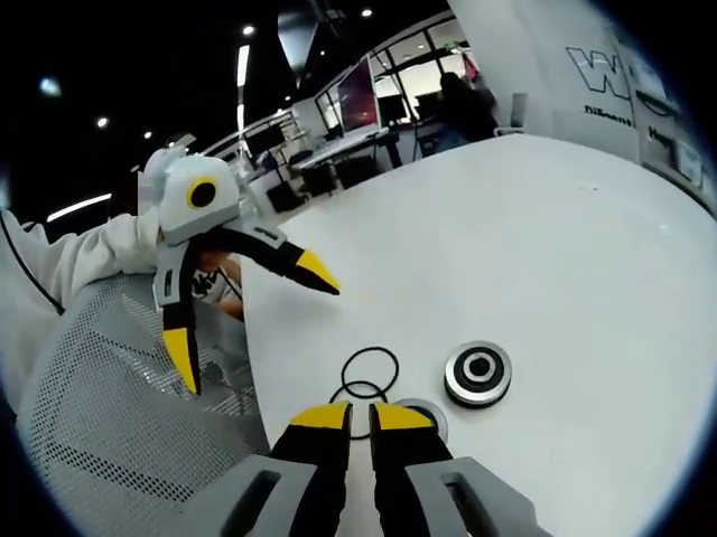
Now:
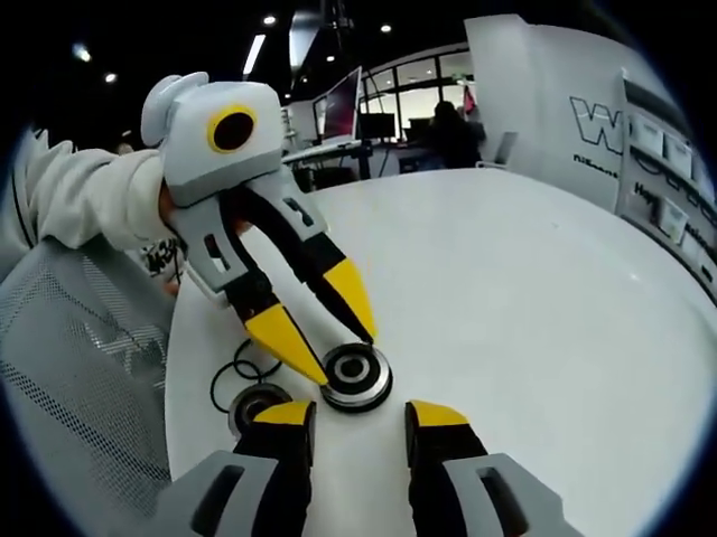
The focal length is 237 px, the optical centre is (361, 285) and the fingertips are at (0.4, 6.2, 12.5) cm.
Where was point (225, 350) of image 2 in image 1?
[328, 373]
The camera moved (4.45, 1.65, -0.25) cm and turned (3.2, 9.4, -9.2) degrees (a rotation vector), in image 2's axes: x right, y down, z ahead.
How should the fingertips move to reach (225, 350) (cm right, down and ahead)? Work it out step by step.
Match in image 1: (328, 373)
Lens distortion: too large to triangulate
Depth by eye: about 16.5 cm
Right of the camera: about -11.0 cm
Down from the camera: about 5.3 cm
From the fingertips = (right, down, depth) - fingertips = (-11.0, 5.3, 16.5) - (0.4, 6.2, 12.5) = (-11.4, -0.9, 4.0) cm
If I closed now, would that point be between the fingertips? no
